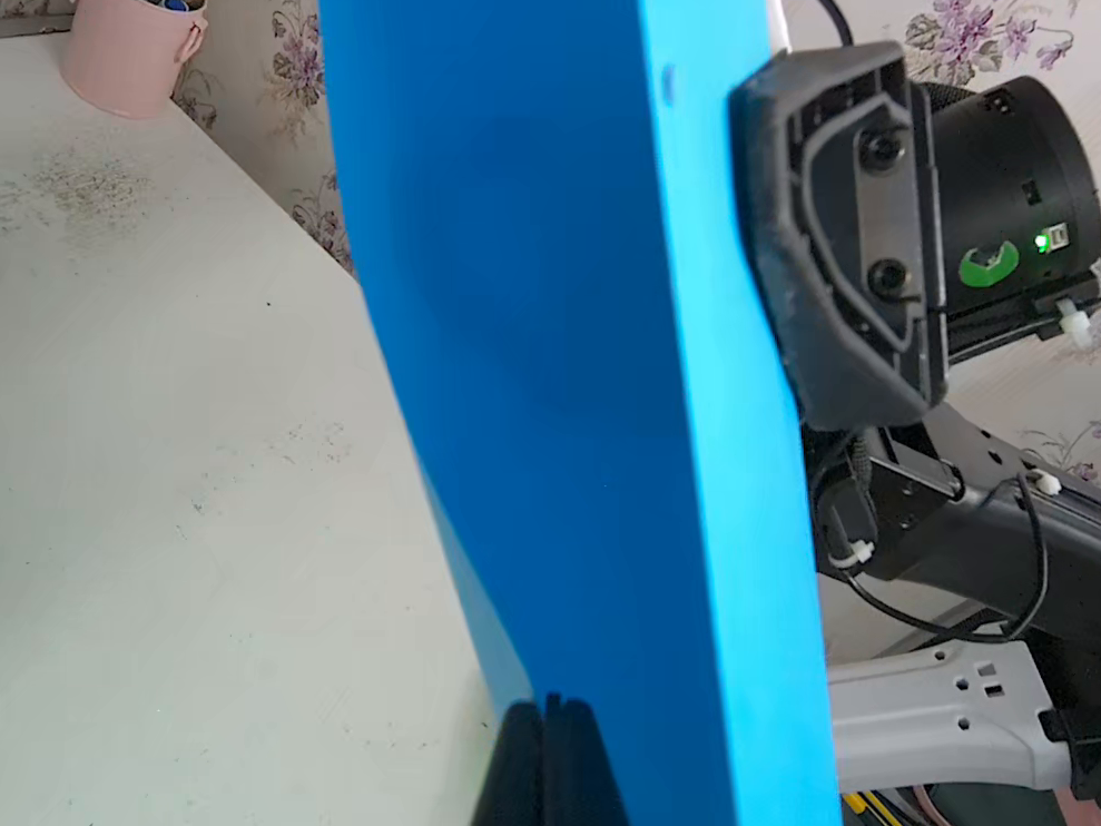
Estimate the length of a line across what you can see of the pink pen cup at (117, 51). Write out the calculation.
Actual size ≈ 10.7 cm
Edges: (93, 105), (141, 0)
Apparent size = sqrt((141 - 93)^2 + (105 - 0)^2) = 115 px
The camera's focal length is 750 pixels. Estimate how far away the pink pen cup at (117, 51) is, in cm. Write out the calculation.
Depth = focal length * actual size / apparent size = 750 * 10.7 / 115 = 69.8 cm
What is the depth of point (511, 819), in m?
0.07
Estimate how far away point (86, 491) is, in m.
0.48
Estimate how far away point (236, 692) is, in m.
0.46
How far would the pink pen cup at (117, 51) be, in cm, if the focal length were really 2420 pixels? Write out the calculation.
Depth = focal length * actual size / apparent size = 2420 * 10.7 / 115 = 225.2 cm
